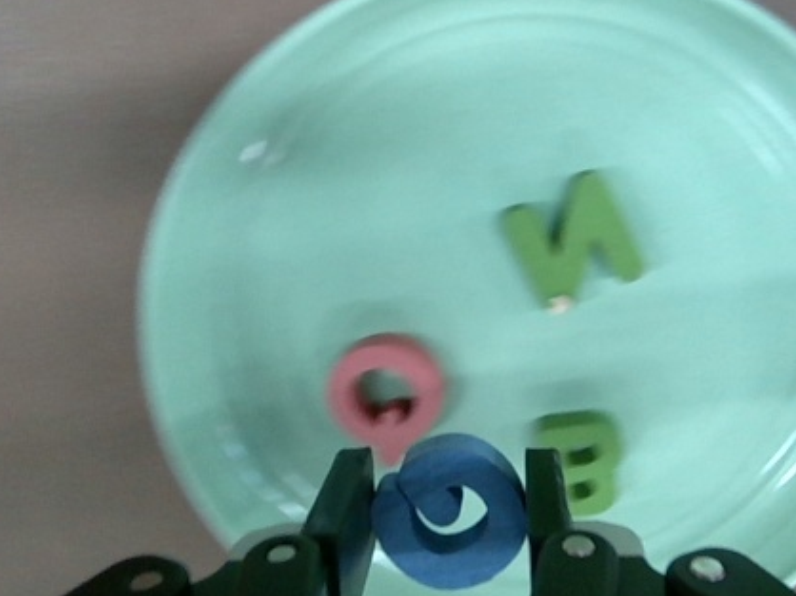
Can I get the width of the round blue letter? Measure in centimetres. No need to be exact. 3
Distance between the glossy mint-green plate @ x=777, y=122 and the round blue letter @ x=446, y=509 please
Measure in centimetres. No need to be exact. 12
